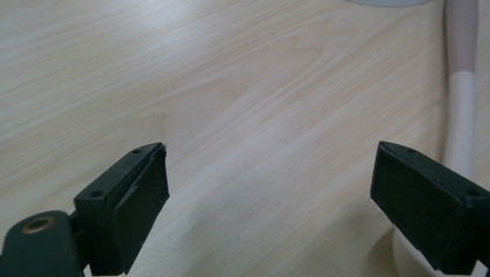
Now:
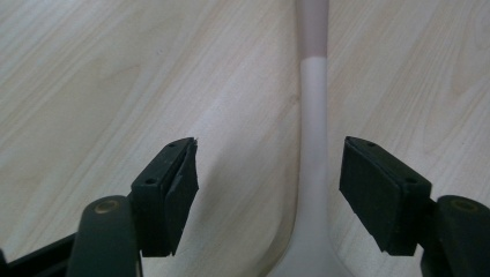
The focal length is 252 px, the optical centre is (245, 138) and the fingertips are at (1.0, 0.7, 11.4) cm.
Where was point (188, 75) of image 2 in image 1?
[357, 64]
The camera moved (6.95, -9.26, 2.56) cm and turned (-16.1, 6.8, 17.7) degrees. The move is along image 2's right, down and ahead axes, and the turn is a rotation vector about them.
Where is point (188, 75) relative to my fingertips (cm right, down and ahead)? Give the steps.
Match in image 1: (357, 64)
Lens distortion: small
With the camera's turn undone = (357, 64) rotated by (16.1, -6.8, -17.7) degrees = (295, -47)
Disparity in y = -47 - 75 = -122 px
Pixels from centre = -47 - 138 = -185 px
Depth = (focal length * move down - pixels from centre * move ahead) / disparity = (252 * (-9.26) - (-185) * 2.56) / (-122) = (-2333.52 - (-473.6)) / (-122) = -1859.92 / (-122) = 15.2 cm
Right of the camera = (x - centre x) * depth / focal length = (188 - 245) * 15.2 / 252 = -3.4 cm
Down from the camera = (y - centre y) * depth / focal length = (75 - 138) * 15.2 / 252 = -3.8 cm
Offset = (right, down, depth) - fingertips = (-3.4, -3.8, 15.2) - (1.0, 0.7, 11.4) = (-4.4, -4.5, 3.8) cm
Would closing now pinch that exact spot? no
